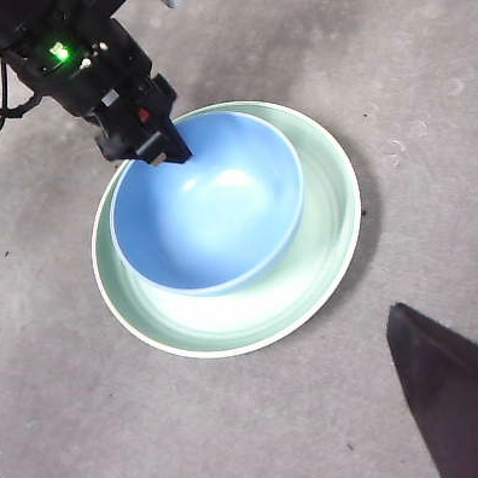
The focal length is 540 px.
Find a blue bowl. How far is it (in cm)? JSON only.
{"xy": [208, 203], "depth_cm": 41.8}
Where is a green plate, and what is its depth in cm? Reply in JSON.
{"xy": [321, 231], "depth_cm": 37.7}
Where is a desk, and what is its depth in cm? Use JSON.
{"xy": [467, 47], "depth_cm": 40.4}
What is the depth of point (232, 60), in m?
0.483
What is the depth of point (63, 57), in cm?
30.2
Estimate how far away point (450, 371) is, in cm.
9.6
